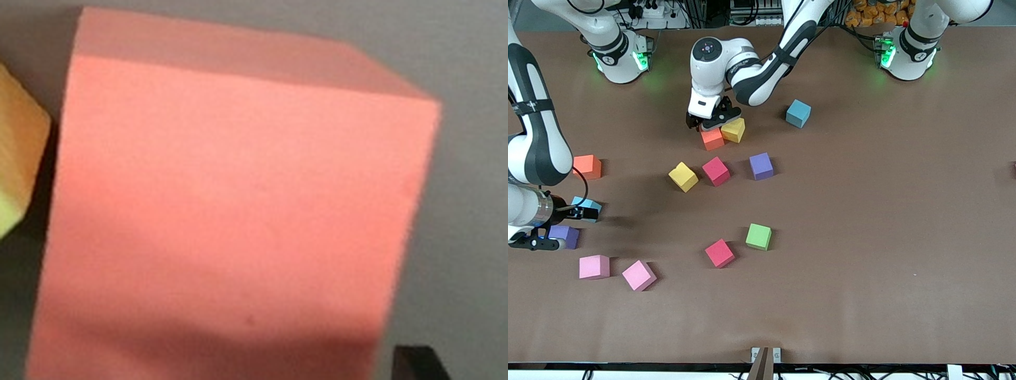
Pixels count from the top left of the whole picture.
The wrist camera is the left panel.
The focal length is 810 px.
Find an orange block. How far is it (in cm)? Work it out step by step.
Pixel: (232, 208)
Endpoints: (53, 194), (406, 243)
Size in the image = √((406 - 53)² + (243 - 194)²) = 356 px
True size ≈ 6.0 cm
Depth = focal length × true size / size in the image = 810 × 6.0 / 356 = 13.7 cm
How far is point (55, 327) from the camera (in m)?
0.134
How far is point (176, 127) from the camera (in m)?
0.129
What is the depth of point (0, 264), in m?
0.192
